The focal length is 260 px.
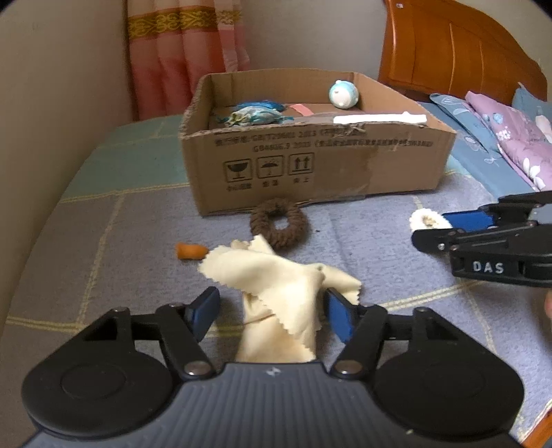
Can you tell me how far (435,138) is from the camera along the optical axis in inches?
7.53

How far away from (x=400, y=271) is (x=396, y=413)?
0.511 feet

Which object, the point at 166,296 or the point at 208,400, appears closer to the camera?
the point at 208,400

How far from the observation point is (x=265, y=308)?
0.131 m

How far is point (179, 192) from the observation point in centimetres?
23.7

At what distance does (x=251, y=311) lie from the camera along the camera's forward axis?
13.4cm

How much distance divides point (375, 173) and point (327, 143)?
0.059 m

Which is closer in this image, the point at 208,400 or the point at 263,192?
the point at 208,400

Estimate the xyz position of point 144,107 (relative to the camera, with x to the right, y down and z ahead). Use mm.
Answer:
(-338, -327, 552)

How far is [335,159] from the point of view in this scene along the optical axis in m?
0.194

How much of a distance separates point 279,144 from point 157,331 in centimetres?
14.3

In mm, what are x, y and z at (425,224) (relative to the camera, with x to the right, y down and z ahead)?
(137, -7, 204)

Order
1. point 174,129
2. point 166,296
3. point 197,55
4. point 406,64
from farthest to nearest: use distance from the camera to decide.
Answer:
point 406,64, point 197,55, point 174,129, point 166,296

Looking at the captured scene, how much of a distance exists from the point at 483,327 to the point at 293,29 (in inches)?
43.90

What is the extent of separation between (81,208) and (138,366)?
24.7 cm

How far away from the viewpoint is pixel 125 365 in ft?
0.178

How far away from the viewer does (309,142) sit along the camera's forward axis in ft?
0.589

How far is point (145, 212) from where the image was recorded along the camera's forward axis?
0.216m

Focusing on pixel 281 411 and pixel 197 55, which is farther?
pixel 197 55

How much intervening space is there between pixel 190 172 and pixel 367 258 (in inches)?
5.83

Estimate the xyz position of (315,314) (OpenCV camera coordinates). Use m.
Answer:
(0.021, 0.042, 0.126)

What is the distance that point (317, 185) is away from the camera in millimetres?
211

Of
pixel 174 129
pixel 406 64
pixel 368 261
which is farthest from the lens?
pixel 406 64
